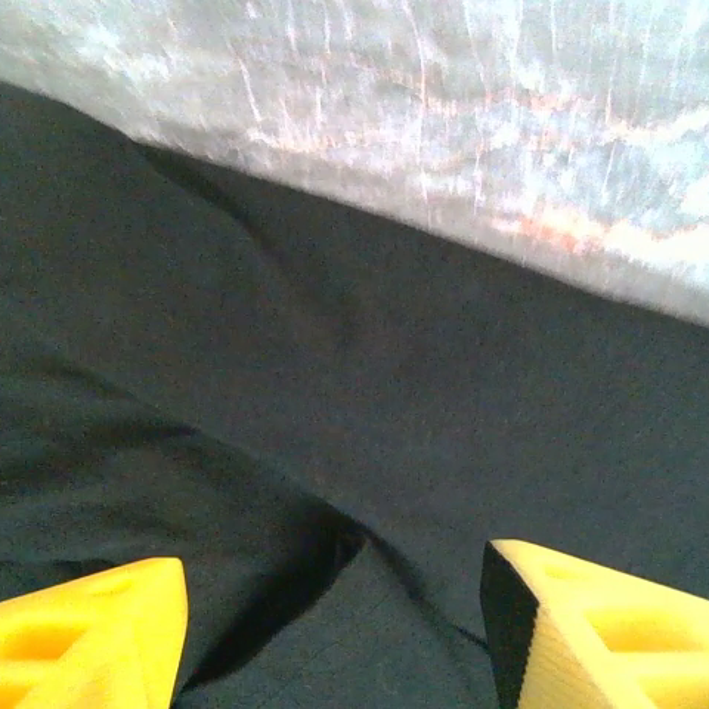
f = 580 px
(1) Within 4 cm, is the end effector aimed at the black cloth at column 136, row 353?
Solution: no
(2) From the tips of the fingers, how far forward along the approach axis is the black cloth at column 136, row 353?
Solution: about 6.8 cm
